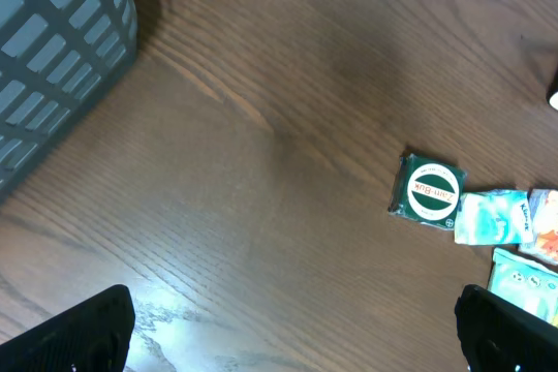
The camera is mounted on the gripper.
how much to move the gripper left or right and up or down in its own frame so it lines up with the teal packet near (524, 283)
24.1 centimetres right, then 16.9 centimetres down
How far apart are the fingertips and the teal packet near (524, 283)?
35.4 centimetres
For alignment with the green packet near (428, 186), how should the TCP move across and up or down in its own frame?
13.5 centimetres right, then 7.3 centimetres down
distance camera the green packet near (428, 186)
33.0 centimetres
